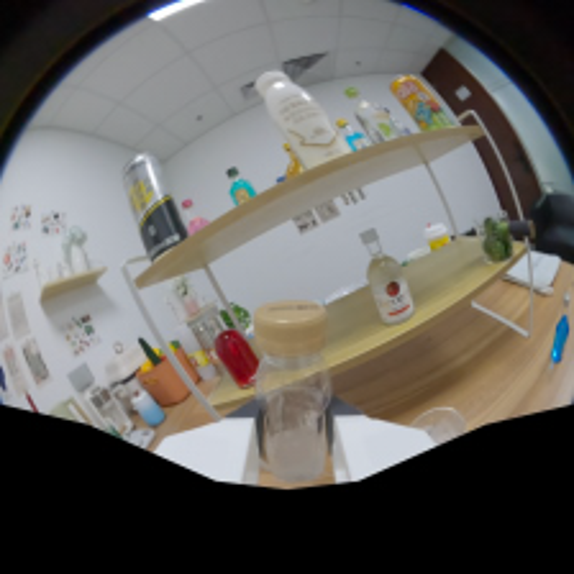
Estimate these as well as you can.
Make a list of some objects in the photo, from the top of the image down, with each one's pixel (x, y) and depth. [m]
- clear glass liquor bottle: [372, 119]; 0.173 m
- white bottle: [306, 126]; 0.166 m
- small blue bottle: [242, 190]; 0.296 m
- pink bottle: [193, 224]; 0.318 m
- black and silver can: [162, 226]; 0.204 m
- clear glass liquor bottle: [390, 293]; 0.200 m
- white bottle: [185, 336]; 0.703 m
- red bottle: [237, 354]; 0.232 m
- terracotta pot: [162, 383]; 0.594 m
- small blue bottle: [144, 403]; 0.506 m

